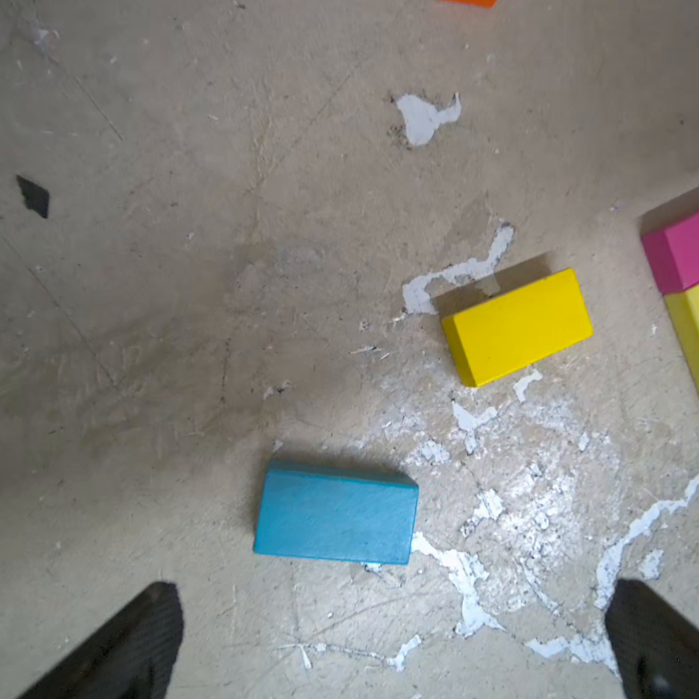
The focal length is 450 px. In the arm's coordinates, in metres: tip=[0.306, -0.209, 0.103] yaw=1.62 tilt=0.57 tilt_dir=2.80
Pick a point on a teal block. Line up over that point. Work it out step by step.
Teal block: at (334, 513)
Spot straight below the gripper: (353, 509)
Gap right in the image ~ -0.007 m
Gap up in the image ~ -0.001 m
Image right, in the arm's axes = (cos(yaw), sin(yaw)) = (cos(1.62), sin(1.62)) = (-0.049, 0.999)
Image up, in the arm's axes = (-sin(yaw), cos(yaw)) = (-0.999, -0.049)
Move = gap right * image right + gap up * image up = -0.007 * (-0.049, 0.999) + (-0.001) * (-0.999, -0.049) = (0.001, -0.007) m
Goal = tip + move = (0.306, -0.209) + (0.001, -0.007) = (0.307, -0.216) m
Length of the move = sqrt(0.001**2 + (-0.007)**2) = 0.007 m
Lined up before the move (within 0.02 m)? 0.007 < 0.02, so yes
